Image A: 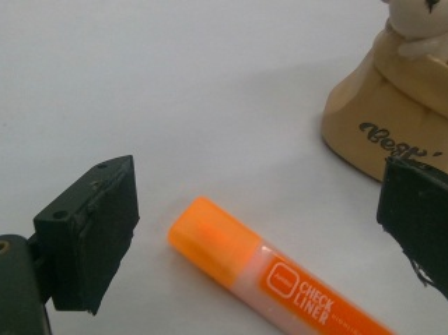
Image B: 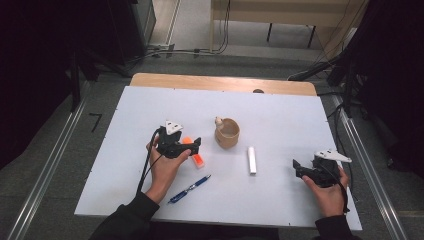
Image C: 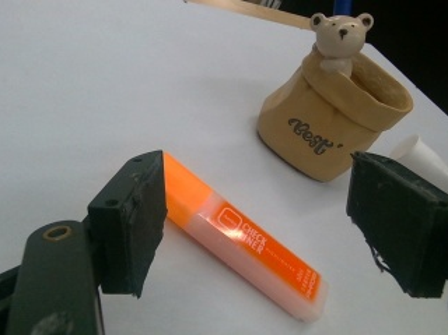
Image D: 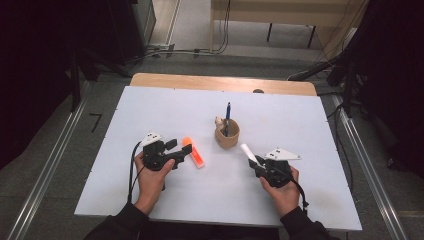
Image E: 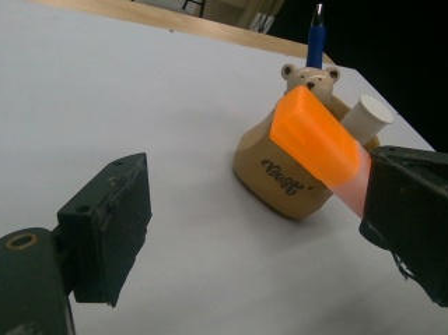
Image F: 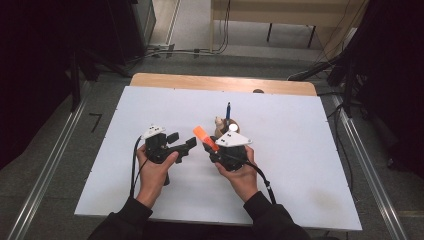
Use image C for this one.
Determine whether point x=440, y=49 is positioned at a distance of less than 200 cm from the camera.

Yes.

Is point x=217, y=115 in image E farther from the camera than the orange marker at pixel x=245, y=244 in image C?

Yes.

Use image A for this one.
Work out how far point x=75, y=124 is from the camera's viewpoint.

18.1 cm.

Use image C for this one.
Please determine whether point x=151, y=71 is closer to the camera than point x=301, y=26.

Yes.

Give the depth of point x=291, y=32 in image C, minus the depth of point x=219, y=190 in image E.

21.1 cm.

